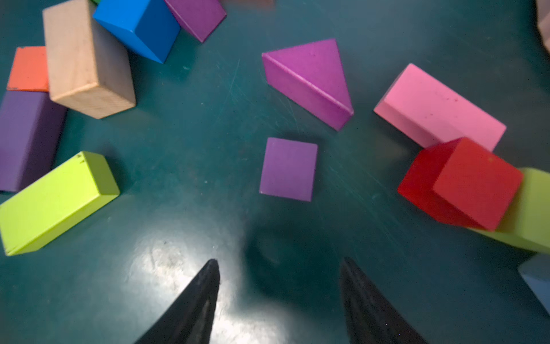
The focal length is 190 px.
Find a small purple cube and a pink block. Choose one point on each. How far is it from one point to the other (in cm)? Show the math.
Small purple cube: at (291, 156), depth ≈ 11.0 cm
Pink block: at (424, 109), depth ≈ 11.0 cm
Offset across the image ≈ 8.1 cm
Depth offset = 11.0 - 11.0 = 0.0 cm
Straight-line distance = sqrt(offset across the image^2 + depth offset^2) = sqrt(8.1^2 + 0.0^2) = 8.1 cm
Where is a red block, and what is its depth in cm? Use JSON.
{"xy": [459, 182], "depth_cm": 8.9}
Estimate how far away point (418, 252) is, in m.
0.111
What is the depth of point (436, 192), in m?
0.088
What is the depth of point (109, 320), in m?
0.114
